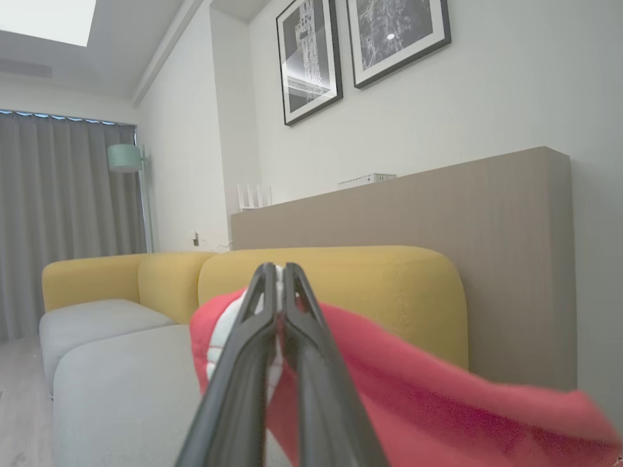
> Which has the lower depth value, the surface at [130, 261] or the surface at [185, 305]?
The surface at [185, 305].
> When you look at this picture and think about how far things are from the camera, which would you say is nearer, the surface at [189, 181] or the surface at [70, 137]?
The surface at [189, 181].
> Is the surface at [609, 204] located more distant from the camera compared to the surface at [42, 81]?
No.
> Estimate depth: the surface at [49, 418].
1.21 metres.
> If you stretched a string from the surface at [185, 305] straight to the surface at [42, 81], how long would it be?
2.83 metres.
